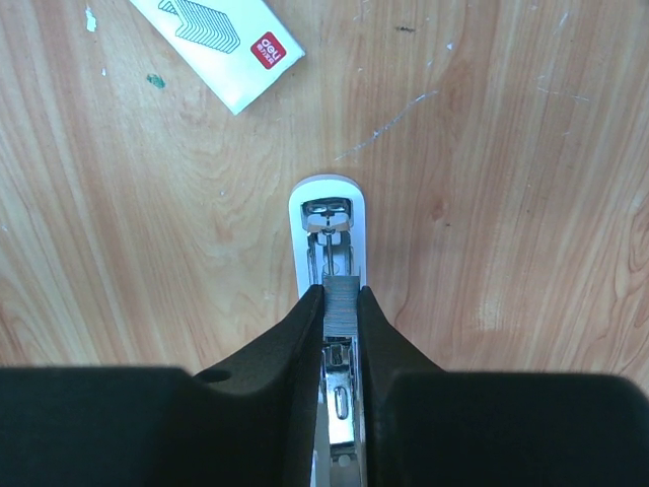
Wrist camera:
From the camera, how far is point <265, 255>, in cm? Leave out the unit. 19
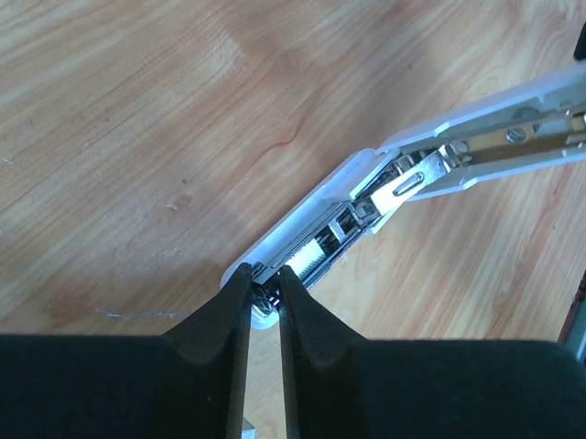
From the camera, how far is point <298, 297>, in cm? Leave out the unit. 11
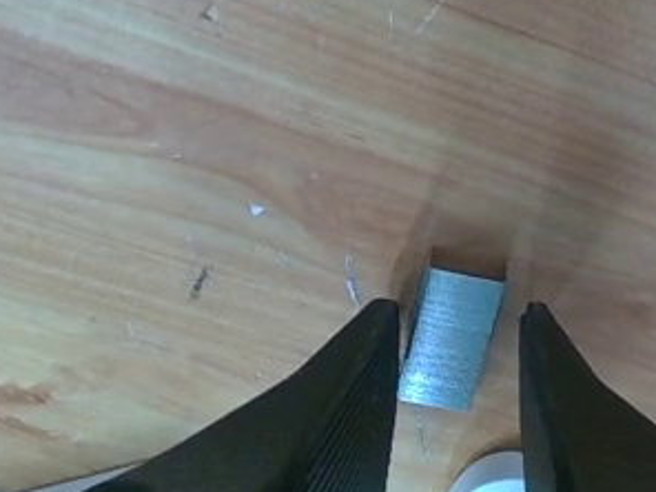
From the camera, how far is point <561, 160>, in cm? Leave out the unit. 14
